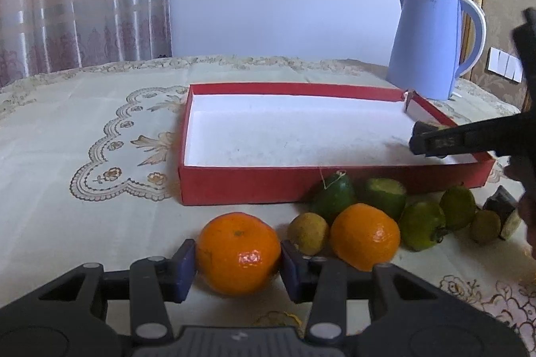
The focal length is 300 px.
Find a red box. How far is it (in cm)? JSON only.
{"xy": [248, 184], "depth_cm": 20.7}
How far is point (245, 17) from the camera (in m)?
1.127
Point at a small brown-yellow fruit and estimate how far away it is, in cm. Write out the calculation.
Position in the image: (308, 232)
Endpoints: (294, 218), (324, 247)
Apparent span = sqrt((324 - 294)^2 + (247 - 218)^2) = 42 px
Physical span: about 2.6 cm
Distance = focal length * physical span / apparent span = 300 * 2.6 / 42 = 18.6 cm
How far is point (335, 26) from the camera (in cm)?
104.1
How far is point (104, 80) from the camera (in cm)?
49.2
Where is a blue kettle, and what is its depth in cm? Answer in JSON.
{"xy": [431, 45], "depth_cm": 45.2}
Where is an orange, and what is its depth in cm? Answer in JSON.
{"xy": [239, 252], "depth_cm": 12.9}
